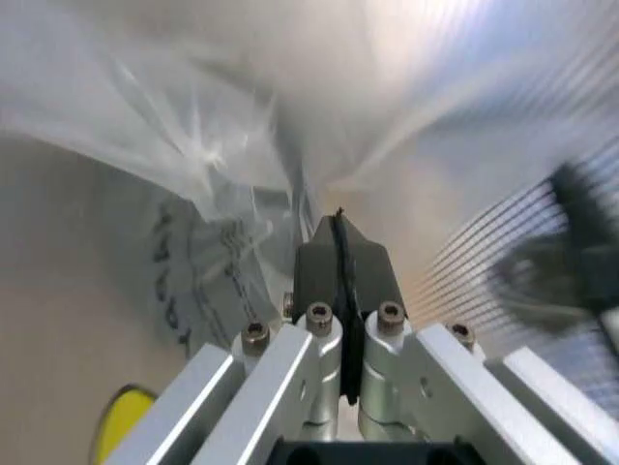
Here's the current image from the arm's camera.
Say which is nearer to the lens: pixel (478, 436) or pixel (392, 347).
Pixel (478, 436)

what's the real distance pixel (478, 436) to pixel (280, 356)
0.041 m

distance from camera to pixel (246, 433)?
0.057 m

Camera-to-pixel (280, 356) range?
0.071 m

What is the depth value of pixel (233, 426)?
0.058 m

